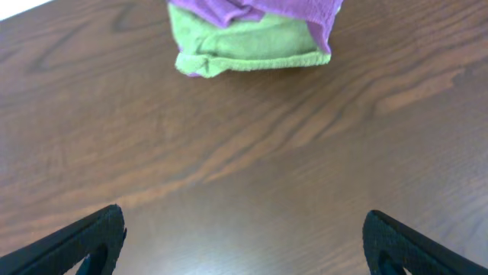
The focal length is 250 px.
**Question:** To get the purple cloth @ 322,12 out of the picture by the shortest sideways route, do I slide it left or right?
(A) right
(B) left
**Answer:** A

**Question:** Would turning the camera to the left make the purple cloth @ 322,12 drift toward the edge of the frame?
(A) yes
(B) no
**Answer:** A

